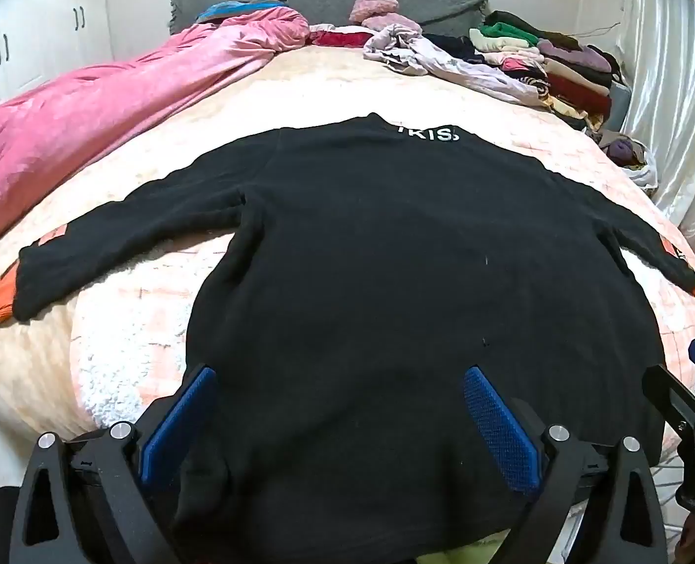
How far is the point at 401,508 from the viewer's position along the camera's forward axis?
0.395 ft

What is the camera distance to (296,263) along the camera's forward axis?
204 mm

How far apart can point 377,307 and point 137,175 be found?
0.355 m

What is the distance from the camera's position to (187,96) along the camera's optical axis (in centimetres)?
53.2

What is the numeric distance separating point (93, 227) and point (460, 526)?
386mm

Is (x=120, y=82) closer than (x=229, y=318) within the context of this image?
No

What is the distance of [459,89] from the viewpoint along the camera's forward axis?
2.367ft

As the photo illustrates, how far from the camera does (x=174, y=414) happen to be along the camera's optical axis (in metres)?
0.074

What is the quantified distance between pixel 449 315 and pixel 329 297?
0.258ft

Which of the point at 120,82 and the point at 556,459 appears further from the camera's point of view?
the point at 120,82

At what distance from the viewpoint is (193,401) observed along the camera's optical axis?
3.45 inches

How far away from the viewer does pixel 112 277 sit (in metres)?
0.192

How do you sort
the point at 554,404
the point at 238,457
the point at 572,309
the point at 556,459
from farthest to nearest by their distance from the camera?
the point at 572,309, the point at 554,404, the point at 238,457, the point at 556,459

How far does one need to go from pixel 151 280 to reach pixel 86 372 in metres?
0.090

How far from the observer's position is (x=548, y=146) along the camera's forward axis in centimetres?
47.4

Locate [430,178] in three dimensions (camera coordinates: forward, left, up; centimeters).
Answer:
(29.3, -8.6, 10.7)

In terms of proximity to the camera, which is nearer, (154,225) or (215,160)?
(154,225)

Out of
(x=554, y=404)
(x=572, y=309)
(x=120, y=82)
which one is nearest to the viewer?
(x=554, y=404)

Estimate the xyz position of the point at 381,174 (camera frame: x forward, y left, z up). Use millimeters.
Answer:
(286, -34, 106)

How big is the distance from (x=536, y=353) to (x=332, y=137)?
0.986 feet

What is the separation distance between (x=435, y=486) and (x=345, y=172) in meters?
0.269

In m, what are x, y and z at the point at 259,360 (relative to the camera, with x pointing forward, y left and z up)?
(0.161, 0.049, -0.044)

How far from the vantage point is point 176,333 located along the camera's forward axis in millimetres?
178
